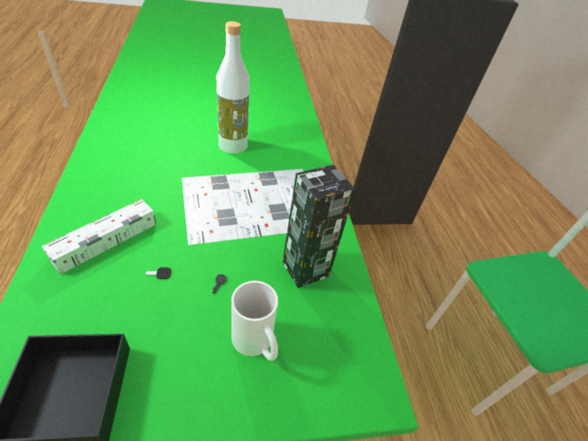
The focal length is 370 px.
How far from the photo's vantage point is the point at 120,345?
537mm

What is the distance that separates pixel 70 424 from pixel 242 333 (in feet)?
0.830

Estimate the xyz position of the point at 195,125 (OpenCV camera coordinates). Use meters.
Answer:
(-0.275, -0.265, 1.043)

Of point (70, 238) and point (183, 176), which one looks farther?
point (183, 176)

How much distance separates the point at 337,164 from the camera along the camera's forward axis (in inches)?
101.66

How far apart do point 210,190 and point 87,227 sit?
26.6 centimetres

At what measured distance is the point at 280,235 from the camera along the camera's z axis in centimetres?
78.8

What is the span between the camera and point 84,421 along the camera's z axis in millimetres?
505

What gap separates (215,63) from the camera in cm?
133.5

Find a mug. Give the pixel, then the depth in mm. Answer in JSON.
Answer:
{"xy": [251, 330], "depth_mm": 539}

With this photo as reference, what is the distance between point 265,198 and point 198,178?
0.552 feet

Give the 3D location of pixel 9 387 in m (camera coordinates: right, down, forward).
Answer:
(-0.370, 0.218, 0.487)

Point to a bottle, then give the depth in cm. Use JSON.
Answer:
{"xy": [233, 95], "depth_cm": 85.9}

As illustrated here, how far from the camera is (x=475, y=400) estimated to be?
153.4 cm

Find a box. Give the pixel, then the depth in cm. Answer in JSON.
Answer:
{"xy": [99, 236], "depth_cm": 68.1}

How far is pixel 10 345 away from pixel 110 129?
0.599m

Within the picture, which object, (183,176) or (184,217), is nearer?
(184,217)

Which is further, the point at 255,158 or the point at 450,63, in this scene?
the point at 450,63

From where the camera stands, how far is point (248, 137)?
1033 millimetres

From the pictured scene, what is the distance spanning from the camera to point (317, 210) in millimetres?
561
